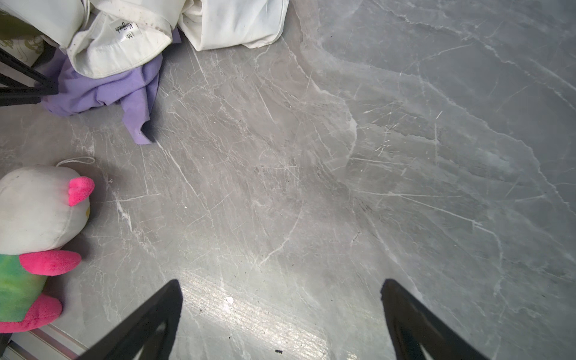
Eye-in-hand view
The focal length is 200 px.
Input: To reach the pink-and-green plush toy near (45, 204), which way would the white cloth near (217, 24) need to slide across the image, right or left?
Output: Left
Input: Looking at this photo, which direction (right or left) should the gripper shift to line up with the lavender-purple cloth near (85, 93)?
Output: Left
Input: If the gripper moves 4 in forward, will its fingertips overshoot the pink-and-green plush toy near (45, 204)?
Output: No
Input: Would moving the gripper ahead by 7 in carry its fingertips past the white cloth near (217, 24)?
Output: No
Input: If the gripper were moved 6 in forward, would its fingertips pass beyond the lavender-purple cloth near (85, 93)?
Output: No
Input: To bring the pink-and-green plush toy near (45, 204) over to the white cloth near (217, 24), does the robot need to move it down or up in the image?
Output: Up
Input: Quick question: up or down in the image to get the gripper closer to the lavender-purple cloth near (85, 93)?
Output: Up
